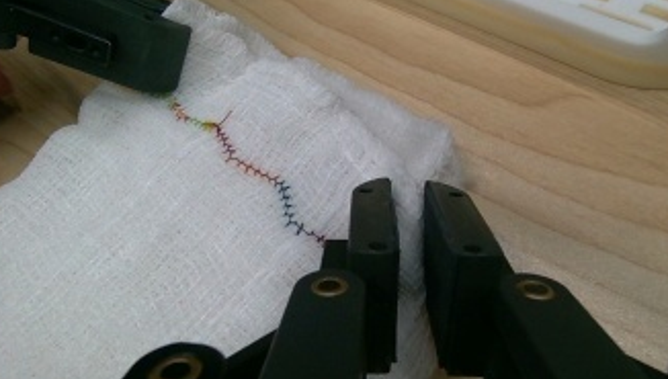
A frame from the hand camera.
Input: How far is the surface at (492, 193) away from the cloth at (121, 226), in inches? Digits only.
Output: 4.0
Input: What is the direct line distance between the surface at (291, 58) and the surface at (566, 250), in inches? Digits only.
Output: 4.2
Input: how far is it the surface at (498, 52) to the surface at (13, 91)
I need it in inches. Digits only.
Output: 7.2
